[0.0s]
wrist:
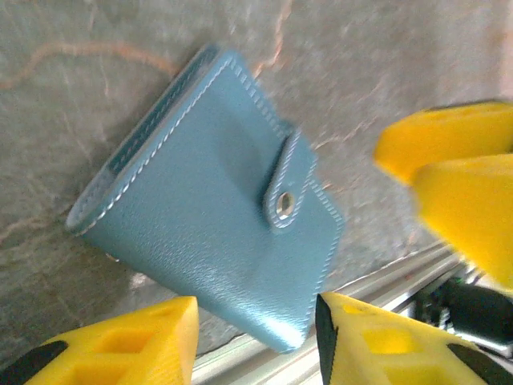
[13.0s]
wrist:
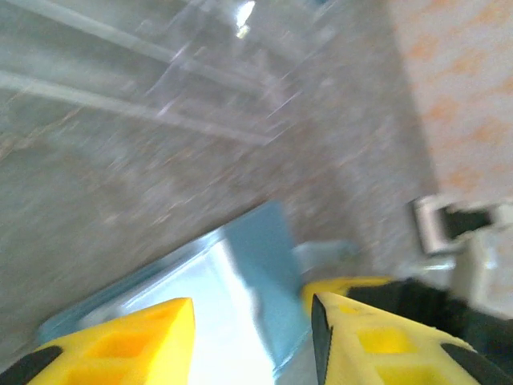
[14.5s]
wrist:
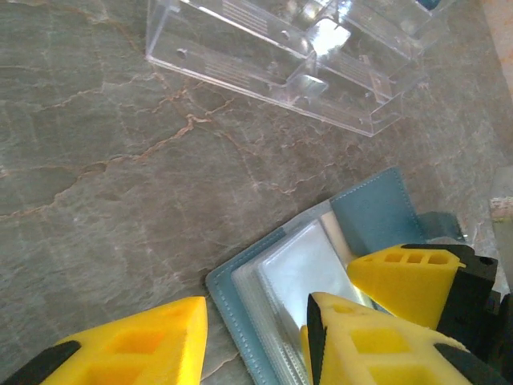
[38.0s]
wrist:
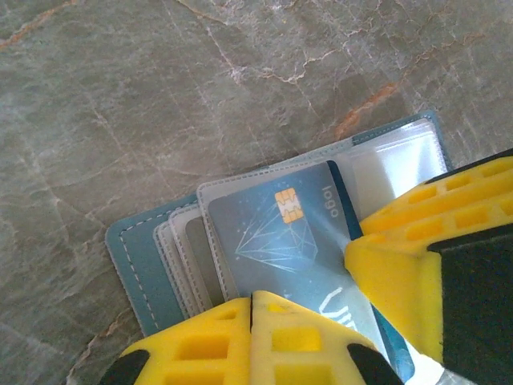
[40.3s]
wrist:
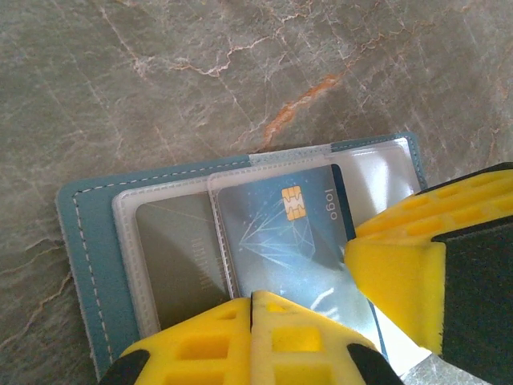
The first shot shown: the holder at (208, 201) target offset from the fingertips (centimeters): left by 1.5, up by 2.6 and forward by 2.0
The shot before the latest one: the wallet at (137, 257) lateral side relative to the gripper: left
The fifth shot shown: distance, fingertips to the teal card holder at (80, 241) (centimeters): 5.3
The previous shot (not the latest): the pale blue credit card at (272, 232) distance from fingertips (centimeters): 2.5
